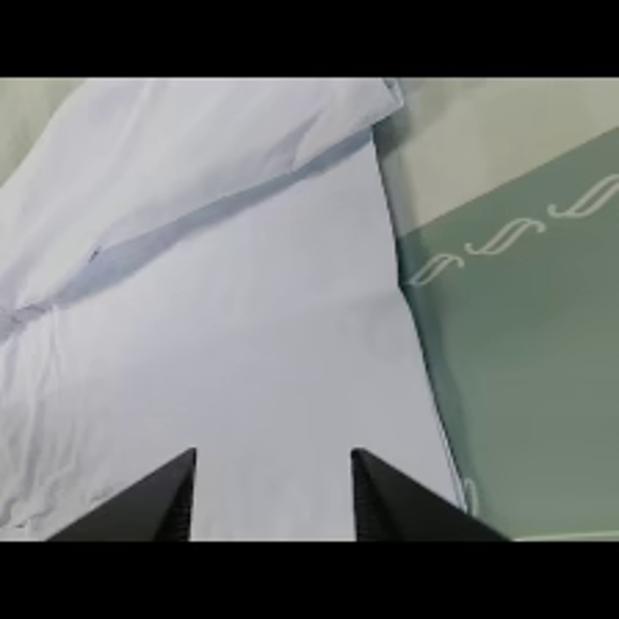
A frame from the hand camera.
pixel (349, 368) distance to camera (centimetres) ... 31
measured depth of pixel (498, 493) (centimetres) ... 26
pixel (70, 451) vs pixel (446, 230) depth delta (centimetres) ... 27
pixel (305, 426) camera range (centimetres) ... 34
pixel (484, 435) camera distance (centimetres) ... 26
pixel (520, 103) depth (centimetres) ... 23
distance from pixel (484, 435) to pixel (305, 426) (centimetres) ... 10
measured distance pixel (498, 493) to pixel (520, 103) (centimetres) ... 15
